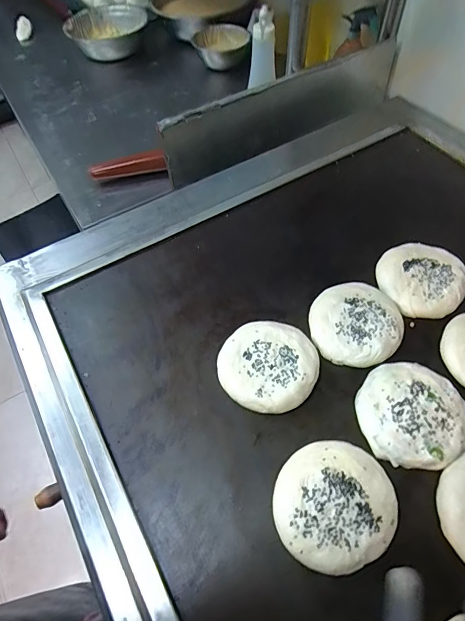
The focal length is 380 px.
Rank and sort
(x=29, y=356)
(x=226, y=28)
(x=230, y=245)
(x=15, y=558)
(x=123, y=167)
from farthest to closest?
(x=15, y=558)
(x=226, y=28)
(x=123, y=167)
(x=230, y=245)
(x=29, y=356)

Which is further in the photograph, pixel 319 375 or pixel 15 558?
pixel 15 558

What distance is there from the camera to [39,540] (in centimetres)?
127.1

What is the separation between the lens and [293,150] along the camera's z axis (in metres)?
0.749

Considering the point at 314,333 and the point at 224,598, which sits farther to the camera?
the point at 314,333

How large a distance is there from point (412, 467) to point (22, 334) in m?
0.537

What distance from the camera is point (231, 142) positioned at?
2.618 ft

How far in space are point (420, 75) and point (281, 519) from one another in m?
0.958

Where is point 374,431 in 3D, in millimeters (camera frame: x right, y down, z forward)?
(161, 137, 435)

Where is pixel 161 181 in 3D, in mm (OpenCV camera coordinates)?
(-155, -282, 839)

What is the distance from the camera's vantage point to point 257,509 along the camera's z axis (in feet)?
1.353

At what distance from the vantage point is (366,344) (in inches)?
19.35

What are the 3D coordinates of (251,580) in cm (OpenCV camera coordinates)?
(1.9, 26.7, 37.8)

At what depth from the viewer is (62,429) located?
476 millimetres

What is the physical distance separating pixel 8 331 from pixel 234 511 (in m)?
0.408

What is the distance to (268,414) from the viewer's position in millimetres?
461

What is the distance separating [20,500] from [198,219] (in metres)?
1.219

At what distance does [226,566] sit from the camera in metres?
0.387

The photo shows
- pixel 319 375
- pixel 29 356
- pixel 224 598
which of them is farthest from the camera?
pixel 29 356

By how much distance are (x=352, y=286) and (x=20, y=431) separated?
1452mm

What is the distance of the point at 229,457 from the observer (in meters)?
0.447

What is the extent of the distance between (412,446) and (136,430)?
318 mm

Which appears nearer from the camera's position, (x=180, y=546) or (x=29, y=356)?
(x=180, y=546)
